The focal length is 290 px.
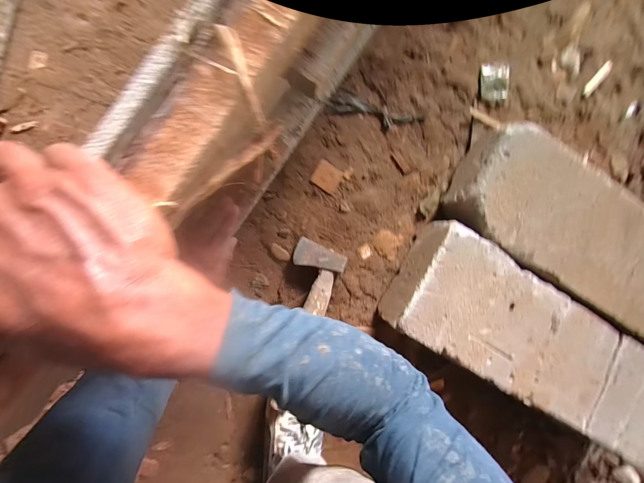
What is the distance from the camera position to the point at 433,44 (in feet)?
1.786

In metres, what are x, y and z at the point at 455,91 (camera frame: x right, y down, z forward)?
(0.256, -0.287, 0.553)

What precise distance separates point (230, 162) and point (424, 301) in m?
0.367

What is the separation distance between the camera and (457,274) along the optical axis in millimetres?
462

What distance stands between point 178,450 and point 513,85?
91.2 cm

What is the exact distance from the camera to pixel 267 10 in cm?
18.3

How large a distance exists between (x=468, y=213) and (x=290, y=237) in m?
0.308

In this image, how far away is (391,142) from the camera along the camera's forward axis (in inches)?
21.49

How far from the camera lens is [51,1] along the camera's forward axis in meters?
0.467

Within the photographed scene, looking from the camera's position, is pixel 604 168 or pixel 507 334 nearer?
pixel 507 334

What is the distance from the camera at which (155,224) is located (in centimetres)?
16.2

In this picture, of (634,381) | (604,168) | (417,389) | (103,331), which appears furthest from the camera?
(604,168)

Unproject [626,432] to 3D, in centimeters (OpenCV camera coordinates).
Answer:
(55.9, 35.2, 52.9)

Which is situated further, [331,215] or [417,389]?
[331,215]

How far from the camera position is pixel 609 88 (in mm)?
610

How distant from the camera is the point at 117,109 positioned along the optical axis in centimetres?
18.4

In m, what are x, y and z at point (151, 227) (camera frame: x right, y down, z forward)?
(-0.094, -0.007, 0.159)

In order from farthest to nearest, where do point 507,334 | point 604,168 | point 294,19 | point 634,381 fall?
1. point 604,168
2. point 634,381
3. point 507,334
4. point 294,19

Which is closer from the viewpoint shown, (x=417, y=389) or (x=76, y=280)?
(x=76, y=280)

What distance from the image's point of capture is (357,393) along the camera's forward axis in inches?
8.52

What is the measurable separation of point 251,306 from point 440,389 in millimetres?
557

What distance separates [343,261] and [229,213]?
0.208 metres

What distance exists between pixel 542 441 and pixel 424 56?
82.9 cm
